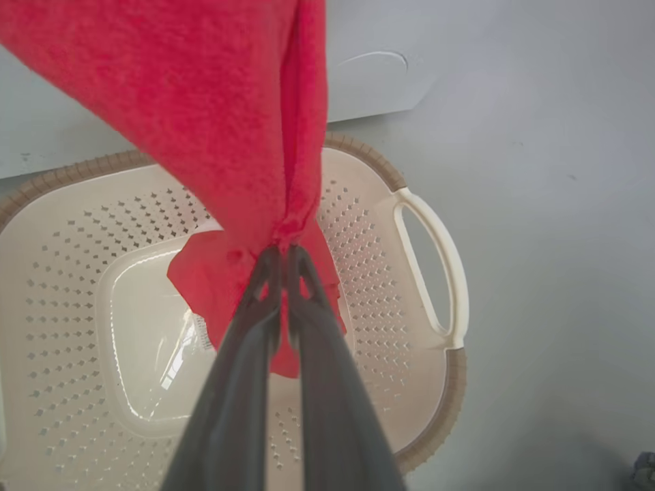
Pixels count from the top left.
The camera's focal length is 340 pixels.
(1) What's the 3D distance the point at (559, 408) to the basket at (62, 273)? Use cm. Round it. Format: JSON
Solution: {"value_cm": 55}
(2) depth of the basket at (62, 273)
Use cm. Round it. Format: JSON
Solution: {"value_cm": 26}
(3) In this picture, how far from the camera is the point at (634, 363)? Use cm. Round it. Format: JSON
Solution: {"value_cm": 47}
